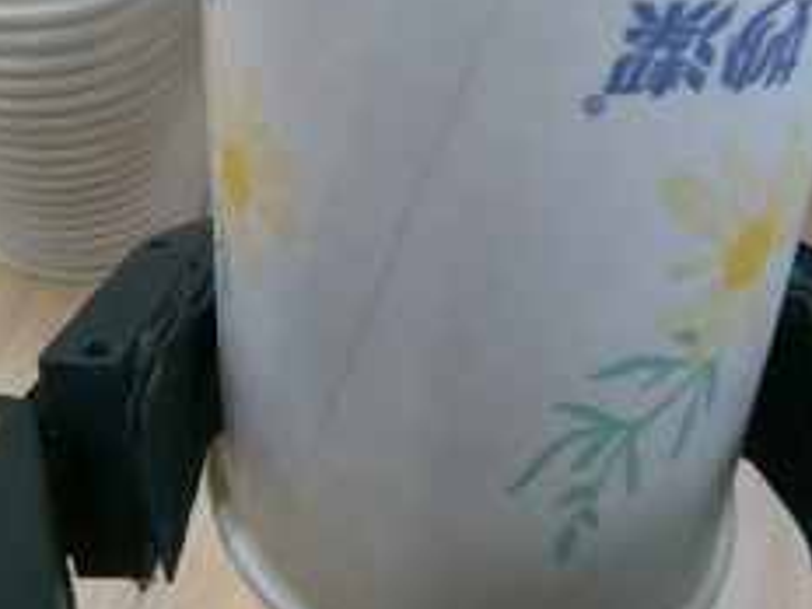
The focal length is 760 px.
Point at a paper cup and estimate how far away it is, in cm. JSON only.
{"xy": [530, 26], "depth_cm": 5.2}
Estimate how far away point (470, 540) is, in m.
0.073
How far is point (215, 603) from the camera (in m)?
0.179
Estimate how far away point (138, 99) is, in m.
0.173
